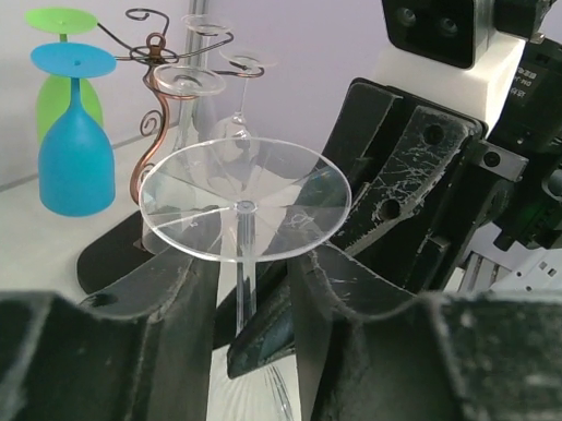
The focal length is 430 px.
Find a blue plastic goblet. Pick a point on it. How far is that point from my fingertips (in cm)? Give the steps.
Where the fingertips would meet: at (252, 219), depth ≈ 14.9 cm
Blue plastic goblet: at (76, 159), depth ≈ 42.8 cm
Ahead = object depth - fingertip depth = 42.8 - 14.9 = 27.9 cm
Right of the fingertips ≈ -18.2 cm
Down from the fingertips ≈ -2.5 cm
Total distance = √(ahead² + right² + down²) = √(27.9² + (-18.2)² + (-2.5)²) = 33.4 cm
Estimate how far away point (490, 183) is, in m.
0.16
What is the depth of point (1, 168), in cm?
74.5
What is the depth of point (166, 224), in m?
0.11
